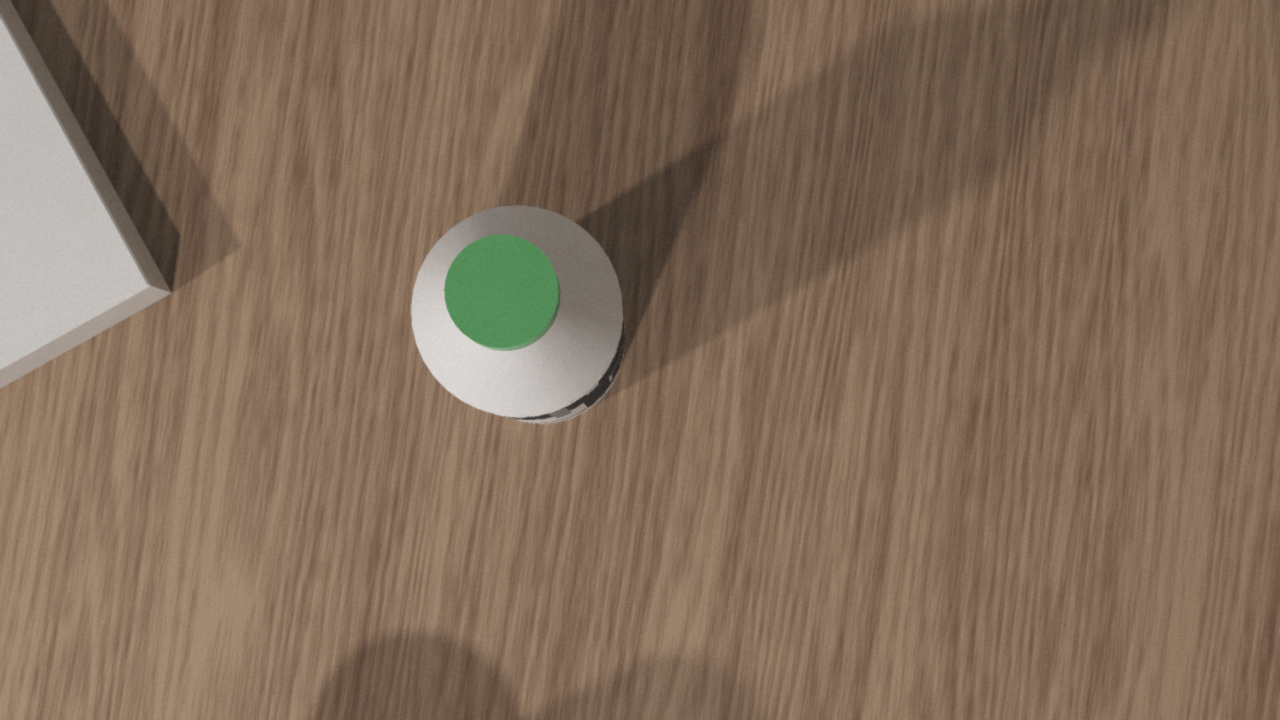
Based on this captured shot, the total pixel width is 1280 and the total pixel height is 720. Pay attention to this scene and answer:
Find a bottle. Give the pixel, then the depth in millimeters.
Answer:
(520, 315), 418 millimeters

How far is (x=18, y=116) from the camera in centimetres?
57.8

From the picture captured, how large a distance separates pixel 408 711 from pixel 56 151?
242mm

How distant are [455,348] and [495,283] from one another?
0.039 m

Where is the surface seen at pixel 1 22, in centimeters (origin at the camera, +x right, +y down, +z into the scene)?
(-23.2, -12.3, 58.0)

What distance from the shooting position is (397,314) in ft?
1.973

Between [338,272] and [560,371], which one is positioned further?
[338,272]

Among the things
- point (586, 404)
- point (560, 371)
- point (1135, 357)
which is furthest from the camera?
point (1135, 357)

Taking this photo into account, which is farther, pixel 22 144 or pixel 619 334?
pixel 22 144

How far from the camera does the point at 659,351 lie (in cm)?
60.1

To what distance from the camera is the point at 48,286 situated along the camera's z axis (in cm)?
57.4

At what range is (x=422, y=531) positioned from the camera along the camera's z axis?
596 mm

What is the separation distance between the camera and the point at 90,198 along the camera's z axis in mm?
576

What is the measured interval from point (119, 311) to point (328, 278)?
7.6 cm

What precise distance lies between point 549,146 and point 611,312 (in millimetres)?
155

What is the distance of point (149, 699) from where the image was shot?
0.593 m

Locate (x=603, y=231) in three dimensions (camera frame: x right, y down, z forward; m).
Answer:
(-0.014, -0.049, 0.603)

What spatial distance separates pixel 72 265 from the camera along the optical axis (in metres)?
0.575
